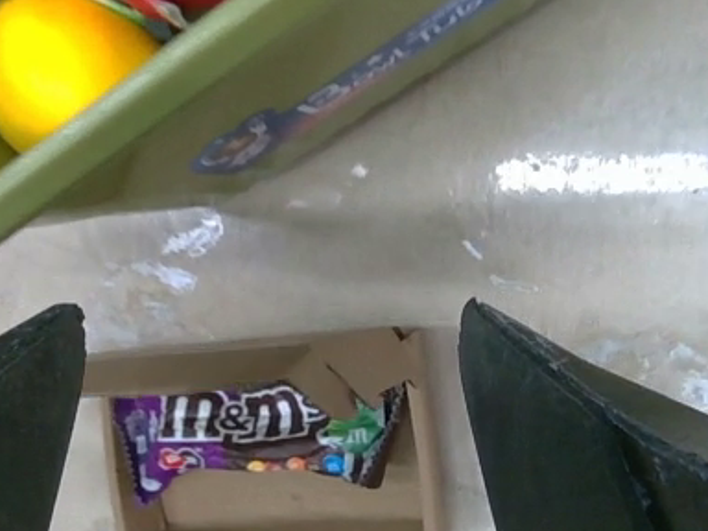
To sit at the horizontal centre of the frame, the box at [212, 513] should move right.
The purple candy packet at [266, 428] is the target; the vertical direction the box at [212, 513] needs to travel in the image is up.
